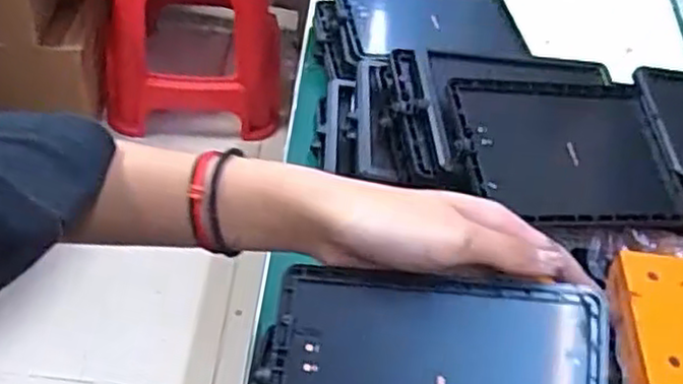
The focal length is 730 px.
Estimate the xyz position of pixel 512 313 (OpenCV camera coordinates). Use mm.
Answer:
(86, 61, 361)

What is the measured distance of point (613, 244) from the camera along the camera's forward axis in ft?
1.671

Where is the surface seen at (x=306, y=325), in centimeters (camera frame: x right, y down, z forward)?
(-1.8, 6.8, 36.9)

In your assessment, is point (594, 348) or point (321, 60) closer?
point (594, 348)

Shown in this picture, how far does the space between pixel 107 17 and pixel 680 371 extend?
57.41 inches

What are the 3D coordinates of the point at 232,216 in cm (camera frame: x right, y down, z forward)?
(-5.4, 1.3, 36.5)

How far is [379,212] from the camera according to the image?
0.347m

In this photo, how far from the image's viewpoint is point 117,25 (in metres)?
1.593

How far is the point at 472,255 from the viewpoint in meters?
0.342

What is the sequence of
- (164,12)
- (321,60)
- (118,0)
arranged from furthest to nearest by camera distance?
(164,12) → (118,0) → (321,60)

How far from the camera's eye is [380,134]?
0.544 meters

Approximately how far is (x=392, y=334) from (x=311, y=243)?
0.203 ft

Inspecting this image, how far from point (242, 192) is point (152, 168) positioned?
0.051m

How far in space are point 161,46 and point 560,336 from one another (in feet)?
5.729

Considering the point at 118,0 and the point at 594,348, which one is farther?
the point at 118,0

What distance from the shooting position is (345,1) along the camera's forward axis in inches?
26.36

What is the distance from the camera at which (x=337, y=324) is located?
0.368 m

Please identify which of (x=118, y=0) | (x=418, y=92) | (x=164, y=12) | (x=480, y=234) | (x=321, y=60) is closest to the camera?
(x=480, y=234)

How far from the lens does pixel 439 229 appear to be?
0.336m

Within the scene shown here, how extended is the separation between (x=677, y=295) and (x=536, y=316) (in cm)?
16.0

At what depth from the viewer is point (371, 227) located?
34.2 centimetres

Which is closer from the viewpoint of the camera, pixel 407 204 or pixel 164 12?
pixel 407 204

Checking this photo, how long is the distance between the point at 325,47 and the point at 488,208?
1.167ft
